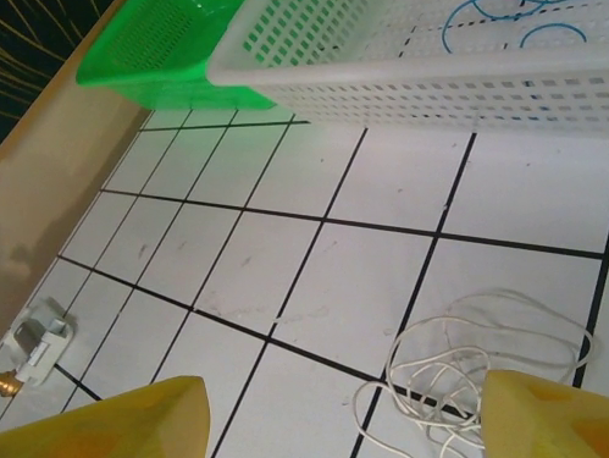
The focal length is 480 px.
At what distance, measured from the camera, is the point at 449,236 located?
0.998 feet

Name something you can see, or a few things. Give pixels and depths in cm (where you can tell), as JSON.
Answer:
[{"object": "green basket", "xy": [137, 58], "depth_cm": 70.6}, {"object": "white basket", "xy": [454, 82]}]

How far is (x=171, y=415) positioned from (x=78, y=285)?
536mm

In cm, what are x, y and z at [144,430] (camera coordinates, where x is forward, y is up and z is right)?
(7.1, -2.9, -2.3)

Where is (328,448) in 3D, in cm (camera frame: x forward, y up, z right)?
(28.0, -12.7, 1.4)

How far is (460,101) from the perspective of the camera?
0.280 metres

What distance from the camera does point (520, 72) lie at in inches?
8.13

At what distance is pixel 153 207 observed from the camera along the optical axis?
551mm

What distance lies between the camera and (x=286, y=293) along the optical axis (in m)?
0.363

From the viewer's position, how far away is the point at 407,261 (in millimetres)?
313

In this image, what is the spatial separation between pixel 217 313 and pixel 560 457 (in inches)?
13.91

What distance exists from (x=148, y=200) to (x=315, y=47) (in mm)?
264

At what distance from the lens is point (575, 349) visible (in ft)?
0.751

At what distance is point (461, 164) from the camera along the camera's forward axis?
0.327m

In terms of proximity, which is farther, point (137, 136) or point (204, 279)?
point (137, 136)

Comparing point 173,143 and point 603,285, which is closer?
point 603,285

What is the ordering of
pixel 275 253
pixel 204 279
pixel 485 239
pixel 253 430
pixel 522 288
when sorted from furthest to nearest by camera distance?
pixel 204 279
pixel 275 253
pixel 253 430
pixel 485 239
pixel 522 288

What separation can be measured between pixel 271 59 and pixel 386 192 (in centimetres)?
16.2
